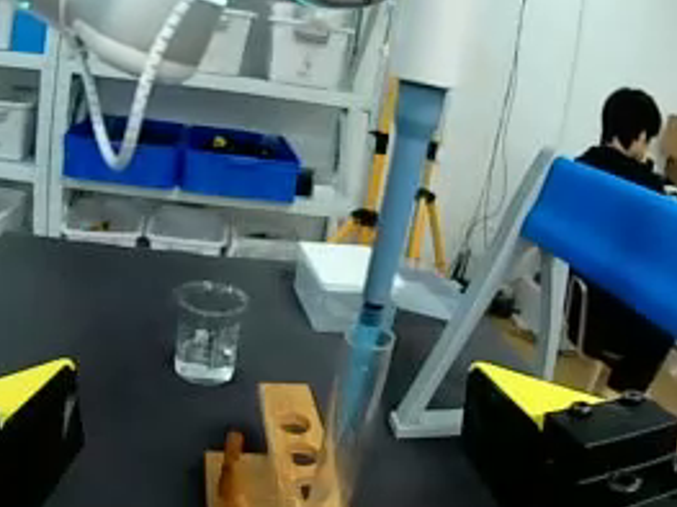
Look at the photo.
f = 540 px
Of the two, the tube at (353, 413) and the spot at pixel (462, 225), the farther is the spot at pixel (462, 225).
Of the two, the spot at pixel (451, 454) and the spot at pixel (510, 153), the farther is the spot at pixel (510, 153).
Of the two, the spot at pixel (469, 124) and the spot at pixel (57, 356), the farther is the spot at pixel (469, 124).
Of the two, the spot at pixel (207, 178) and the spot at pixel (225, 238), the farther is the spot at pixel (225, 238).
